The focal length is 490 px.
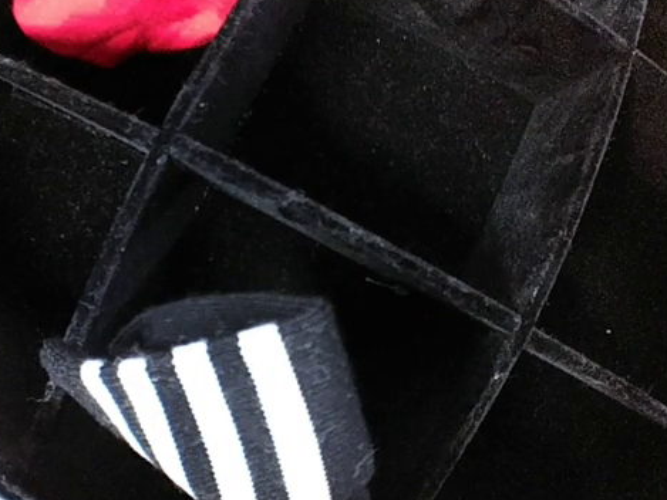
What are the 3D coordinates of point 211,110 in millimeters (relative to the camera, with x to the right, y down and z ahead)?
(-26, -31, 102)

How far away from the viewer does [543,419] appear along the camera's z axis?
0.148 m

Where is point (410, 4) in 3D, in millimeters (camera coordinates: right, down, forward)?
(24, -73, 132)

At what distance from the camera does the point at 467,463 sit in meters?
0.147

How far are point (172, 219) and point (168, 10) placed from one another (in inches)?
2.26

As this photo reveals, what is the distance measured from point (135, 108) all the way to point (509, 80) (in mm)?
118

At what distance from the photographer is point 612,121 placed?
0.099m

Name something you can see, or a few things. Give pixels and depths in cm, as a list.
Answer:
- black striped sock [248, 432]: 5.2 cm

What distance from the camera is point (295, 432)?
0.052 meters

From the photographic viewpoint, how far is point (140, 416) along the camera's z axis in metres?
0.053

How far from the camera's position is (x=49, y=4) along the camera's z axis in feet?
0.338

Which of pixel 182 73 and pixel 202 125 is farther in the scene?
pixel 182 73

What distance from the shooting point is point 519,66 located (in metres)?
0.133

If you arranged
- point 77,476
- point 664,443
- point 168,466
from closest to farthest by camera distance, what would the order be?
point 168,466
point 77,476
point 664,443

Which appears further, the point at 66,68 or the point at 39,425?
the point at 66,68

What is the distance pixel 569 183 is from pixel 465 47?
6.1 cm

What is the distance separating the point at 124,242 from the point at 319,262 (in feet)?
0.212

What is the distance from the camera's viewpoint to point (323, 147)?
0.143m
